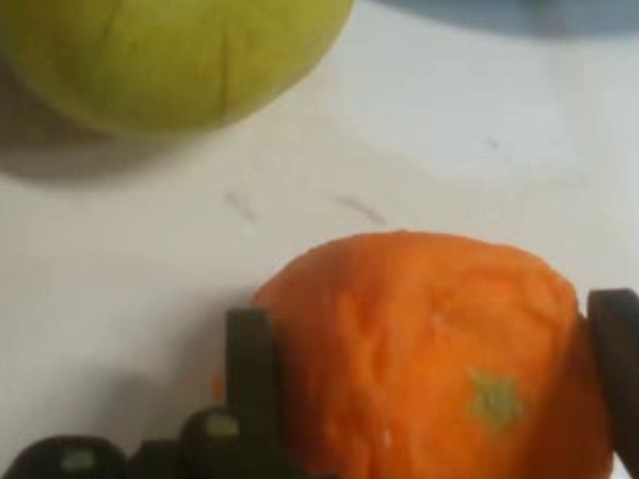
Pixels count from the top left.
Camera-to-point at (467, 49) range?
27.0 centimeters
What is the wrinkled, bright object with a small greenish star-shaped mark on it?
It looks like an orange citrus fruit, such as a mandarin, or a model of one.
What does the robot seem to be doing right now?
It seems to be grasping or about to grasp an item between its gripper fingers.
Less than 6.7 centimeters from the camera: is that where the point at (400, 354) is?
no
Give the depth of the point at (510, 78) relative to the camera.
27.1 centimeters
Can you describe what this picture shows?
A close-up from a gripper camera shows a wrinkled orange fruit between dark gripper fingers on a pale surface, with a rounded yellow-green object and part of something blue near the top.
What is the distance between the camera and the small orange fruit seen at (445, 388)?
16.5 centimeters
